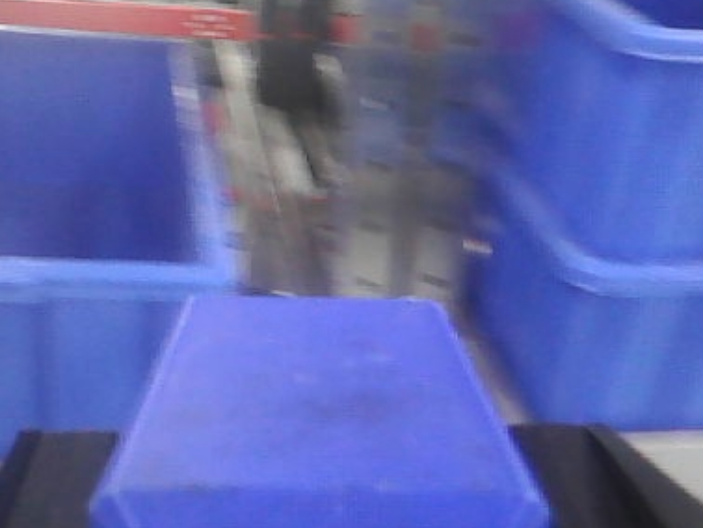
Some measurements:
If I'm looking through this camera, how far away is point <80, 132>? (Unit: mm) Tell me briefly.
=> The camera sees point <80, 132> at a depth of 1017 millimetres.
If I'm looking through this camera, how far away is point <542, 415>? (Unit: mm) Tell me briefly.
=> The camera sees point <542, 415> at a depth of 753 millimetres.
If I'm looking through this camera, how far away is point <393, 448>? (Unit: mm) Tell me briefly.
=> The camera sees point <393, 448> at a depth of 88 millimetres.
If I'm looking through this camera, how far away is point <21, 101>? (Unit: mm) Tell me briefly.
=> The camera sees point <21, 101> at a depth of 977 millimetres.
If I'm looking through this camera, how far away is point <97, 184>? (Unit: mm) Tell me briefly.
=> The camera sees point <97, 184> at a depth of 1047 millimetres.
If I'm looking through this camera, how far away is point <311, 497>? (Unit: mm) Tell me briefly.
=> The camera sees point <311, 497> at a depth of 80 millimetres.
